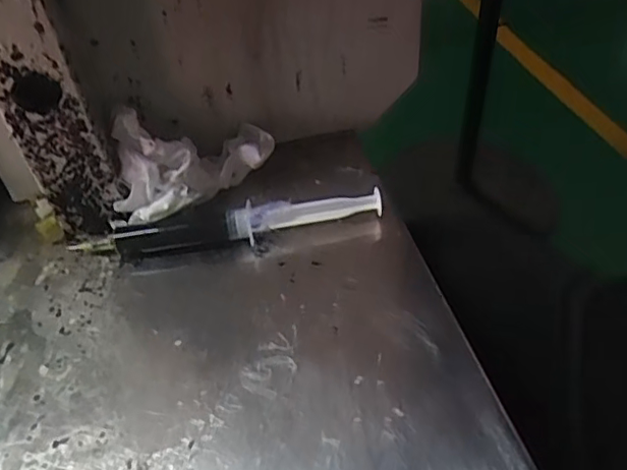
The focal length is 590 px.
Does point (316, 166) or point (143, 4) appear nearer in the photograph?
point (143, 4)

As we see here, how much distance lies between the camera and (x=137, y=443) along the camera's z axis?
0.26 metres

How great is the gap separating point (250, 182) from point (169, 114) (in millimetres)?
64

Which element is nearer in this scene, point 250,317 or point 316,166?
point 250,317

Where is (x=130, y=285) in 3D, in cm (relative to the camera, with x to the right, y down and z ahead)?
(-10.0, 2.8, 32.5)

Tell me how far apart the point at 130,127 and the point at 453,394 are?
21.7cm

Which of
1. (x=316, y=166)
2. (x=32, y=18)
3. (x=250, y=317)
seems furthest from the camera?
(x=316, y=166)

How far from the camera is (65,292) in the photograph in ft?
1.06

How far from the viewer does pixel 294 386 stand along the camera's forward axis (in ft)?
0.90

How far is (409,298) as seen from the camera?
308 mm

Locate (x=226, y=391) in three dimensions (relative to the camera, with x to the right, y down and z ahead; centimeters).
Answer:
(-4.1, 7.3, 27.6)

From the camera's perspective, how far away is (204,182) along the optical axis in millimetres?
357

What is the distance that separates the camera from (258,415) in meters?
0.27

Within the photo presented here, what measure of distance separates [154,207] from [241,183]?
6.3 centimetres

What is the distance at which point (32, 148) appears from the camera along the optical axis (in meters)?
0.30

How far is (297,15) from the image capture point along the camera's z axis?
0.33 meters

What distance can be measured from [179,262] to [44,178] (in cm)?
8.5

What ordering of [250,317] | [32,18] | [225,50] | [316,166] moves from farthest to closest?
1. [316,166]
2. [225,50]
3. [250,317]
4. [32,18]

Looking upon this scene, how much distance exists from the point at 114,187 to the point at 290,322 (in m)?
0.13

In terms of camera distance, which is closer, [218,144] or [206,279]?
[206,279]

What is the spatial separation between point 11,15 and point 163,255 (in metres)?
0.14

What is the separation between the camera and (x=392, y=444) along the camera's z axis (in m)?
0.25

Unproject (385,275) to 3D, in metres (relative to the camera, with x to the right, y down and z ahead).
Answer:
(0.039, 0.022, 0.323)
